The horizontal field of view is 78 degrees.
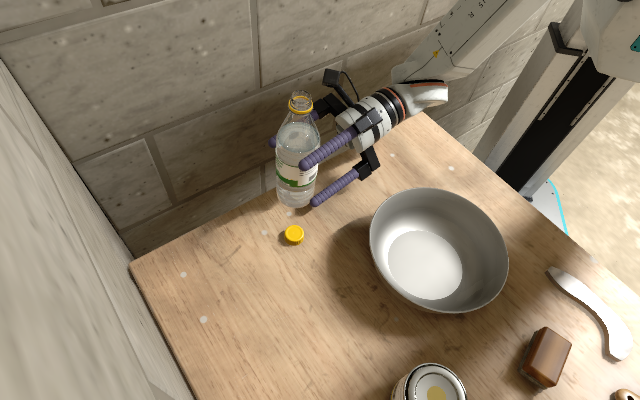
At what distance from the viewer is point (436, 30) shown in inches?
22.62

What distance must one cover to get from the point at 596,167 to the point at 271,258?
205.7 centimetres

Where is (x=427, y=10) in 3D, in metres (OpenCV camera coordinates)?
(0.253, -0.447, 0.934)

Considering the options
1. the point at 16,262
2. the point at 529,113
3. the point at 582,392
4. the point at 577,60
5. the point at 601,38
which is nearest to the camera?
the point at 16,262

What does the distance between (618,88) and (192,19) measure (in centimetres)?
111.5

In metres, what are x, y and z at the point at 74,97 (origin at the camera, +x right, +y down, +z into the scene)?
(-0.351, -0.147, 0.567)

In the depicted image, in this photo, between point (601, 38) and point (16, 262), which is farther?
point (601, 38)

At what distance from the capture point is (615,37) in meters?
0.793

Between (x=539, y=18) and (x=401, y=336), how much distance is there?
1309 millimetres

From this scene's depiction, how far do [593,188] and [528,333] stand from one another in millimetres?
1722

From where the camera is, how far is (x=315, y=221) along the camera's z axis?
0.648 m

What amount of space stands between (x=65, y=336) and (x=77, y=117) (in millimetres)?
537

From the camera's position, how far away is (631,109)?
7.560 feet

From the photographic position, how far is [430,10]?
3.088 feet

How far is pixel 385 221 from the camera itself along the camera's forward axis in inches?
24.47

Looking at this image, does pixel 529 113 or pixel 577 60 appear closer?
pixel 577 60

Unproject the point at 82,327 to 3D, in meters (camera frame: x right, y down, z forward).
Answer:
(-0.112, 0.060, 0.186)

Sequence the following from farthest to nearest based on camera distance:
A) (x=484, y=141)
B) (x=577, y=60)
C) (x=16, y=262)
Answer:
(x=484, y=141)
(x=577, y=60)
(x=16, y=262)

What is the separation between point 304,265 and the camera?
1.974 ft

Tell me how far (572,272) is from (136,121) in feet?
2.469

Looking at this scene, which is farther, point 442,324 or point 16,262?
point 442,324

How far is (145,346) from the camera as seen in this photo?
33.7cm

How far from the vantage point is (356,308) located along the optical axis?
57.1cm
